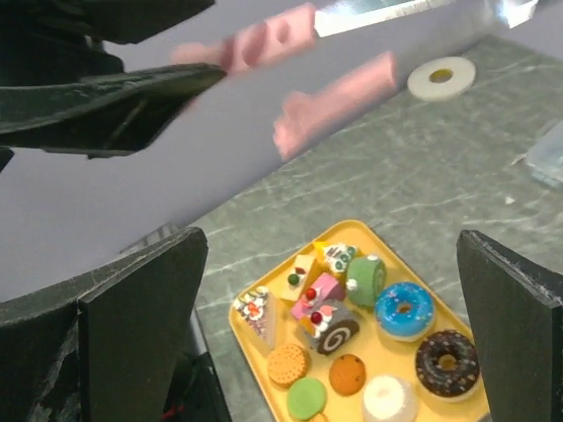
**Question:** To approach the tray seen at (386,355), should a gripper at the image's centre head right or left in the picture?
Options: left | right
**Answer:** right

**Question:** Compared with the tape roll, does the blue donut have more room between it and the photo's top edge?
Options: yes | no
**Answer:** yes

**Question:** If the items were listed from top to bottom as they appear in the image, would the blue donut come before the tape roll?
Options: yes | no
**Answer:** no

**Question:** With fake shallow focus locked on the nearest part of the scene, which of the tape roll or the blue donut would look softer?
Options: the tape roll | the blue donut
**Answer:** the tape roll

